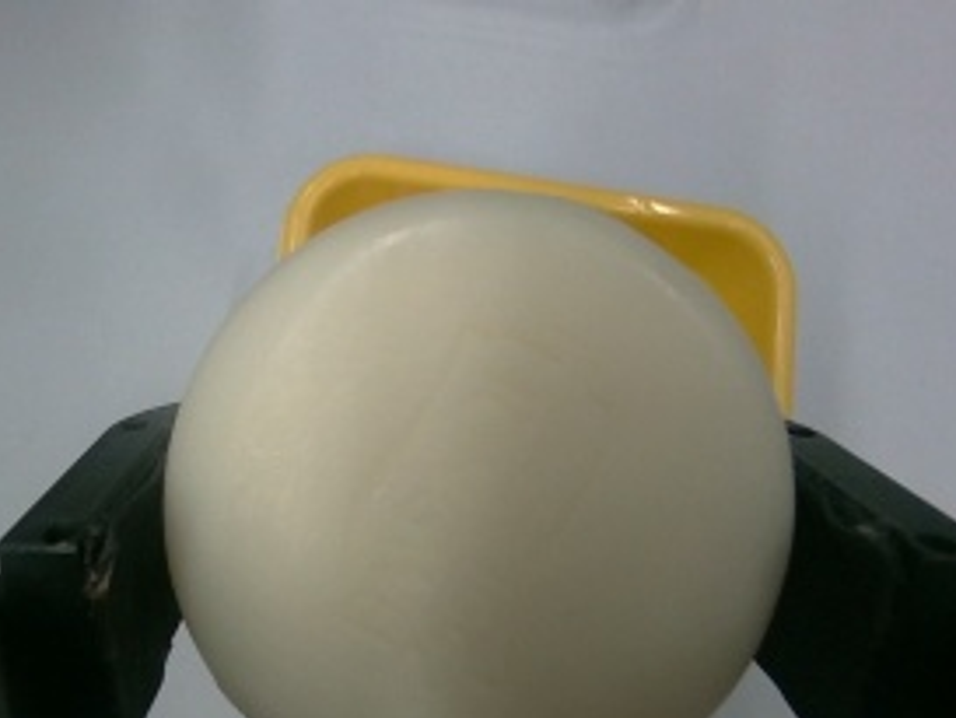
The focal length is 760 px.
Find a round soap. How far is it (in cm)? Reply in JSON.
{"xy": [478, 467], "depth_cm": 5.9}
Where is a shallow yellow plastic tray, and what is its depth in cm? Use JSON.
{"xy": [719, 243], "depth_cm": 19.5}
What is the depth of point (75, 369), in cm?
21.0
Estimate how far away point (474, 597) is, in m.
0.060
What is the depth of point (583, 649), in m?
0.061
